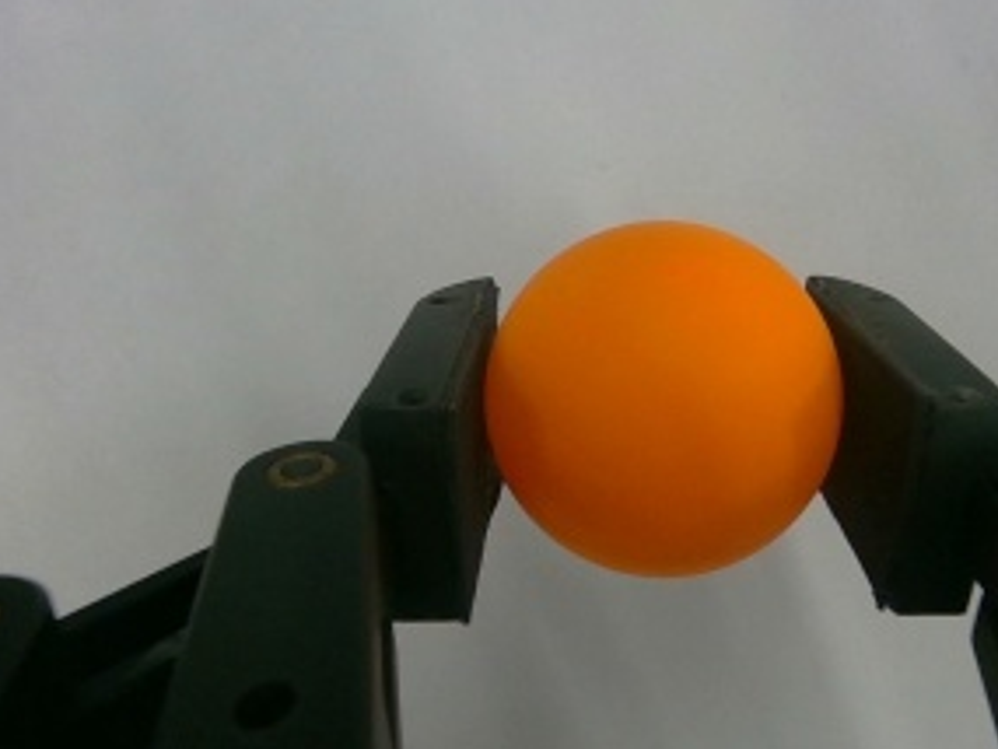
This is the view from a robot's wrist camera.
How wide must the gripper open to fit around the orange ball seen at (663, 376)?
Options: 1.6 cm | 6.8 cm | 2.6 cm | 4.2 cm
4.2 cm
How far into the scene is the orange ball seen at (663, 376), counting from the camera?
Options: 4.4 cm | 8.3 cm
8.3 cm
